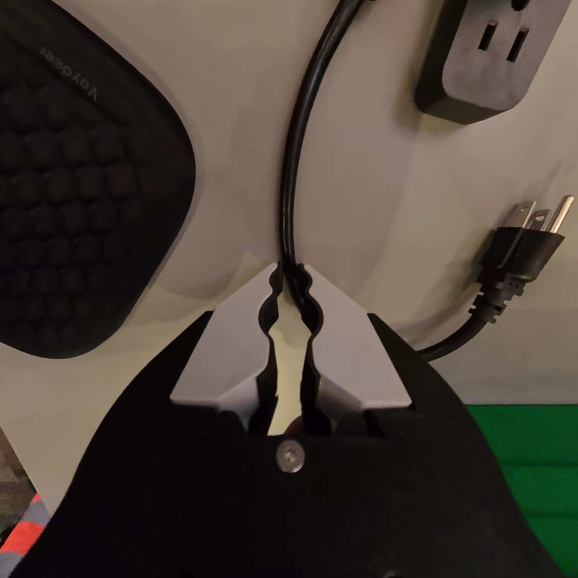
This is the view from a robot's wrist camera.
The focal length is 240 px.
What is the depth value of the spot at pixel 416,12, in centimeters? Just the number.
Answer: 11.0
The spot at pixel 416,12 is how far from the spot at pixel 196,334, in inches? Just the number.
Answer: 6.6
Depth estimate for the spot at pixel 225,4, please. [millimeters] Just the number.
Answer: 109
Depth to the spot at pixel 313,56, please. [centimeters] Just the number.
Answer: 11.1
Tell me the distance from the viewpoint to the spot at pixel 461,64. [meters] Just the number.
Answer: 0.097
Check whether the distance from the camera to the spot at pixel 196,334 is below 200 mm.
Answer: Yes
